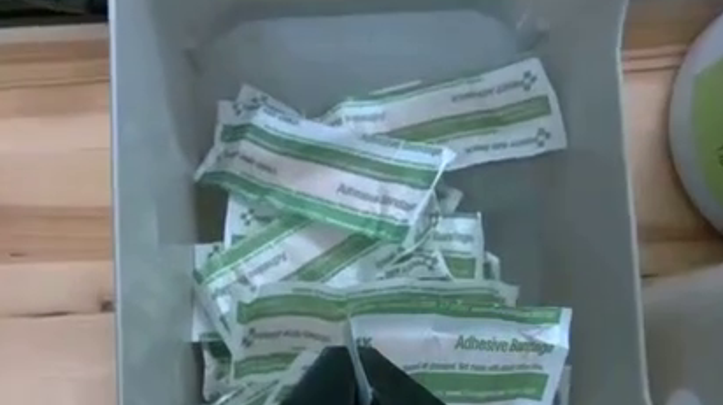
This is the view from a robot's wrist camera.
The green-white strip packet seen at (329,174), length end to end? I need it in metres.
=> ~0.077 m
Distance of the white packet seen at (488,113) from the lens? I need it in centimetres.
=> ~18.9 cm
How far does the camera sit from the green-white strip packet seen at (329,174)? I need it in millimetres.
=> ~189 mm
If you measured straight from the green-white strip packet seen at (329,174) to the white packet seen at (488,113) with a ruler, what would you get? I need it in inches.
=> ~2.2 in
